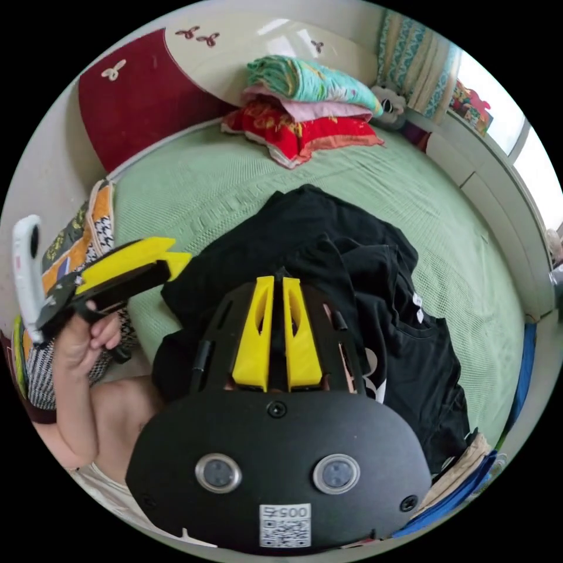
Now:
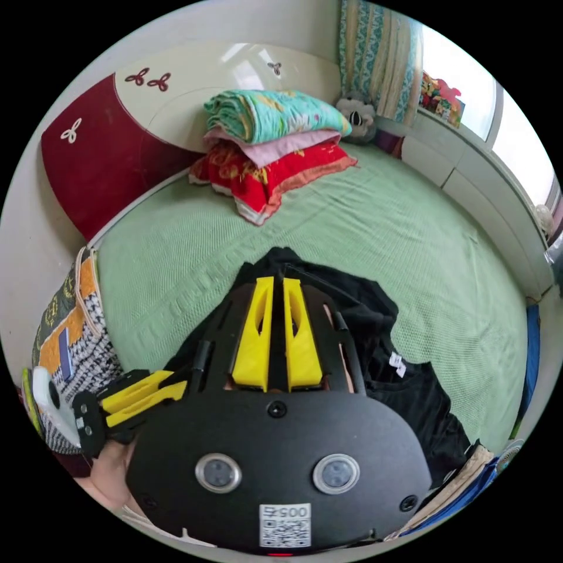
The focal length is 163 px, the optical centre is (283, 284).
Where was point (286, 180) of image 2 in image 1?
[318, 139]
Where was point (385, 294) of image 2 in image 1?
[407, 241]
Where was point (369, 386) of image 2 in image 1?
[393, 318]
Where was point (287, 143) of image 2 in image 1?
[324, 108]
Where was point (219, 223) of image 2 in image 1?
[250, 162]
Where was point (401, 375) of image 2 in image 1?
[420, 320]
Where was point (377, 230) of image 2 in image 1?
[398, 197]
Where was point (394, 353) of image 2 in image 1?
[416, 294]
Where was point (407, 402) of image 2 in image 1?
[423, 354]
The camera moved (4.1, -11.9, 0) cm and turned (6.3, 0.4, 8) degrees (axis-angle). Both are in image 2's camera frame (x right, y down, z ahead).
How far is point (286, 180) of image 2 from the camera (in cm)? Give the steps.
Match in image 1: (318, 139)
Lens distortion: too large to triangulate
Depth by eye ≈ 49.3 cm
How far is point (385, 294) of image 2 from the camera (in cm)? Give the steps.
Match in image 1: (407, 241)
Lens distortion: too large to triangulate
Depth by eye ≈ 29.7 cm
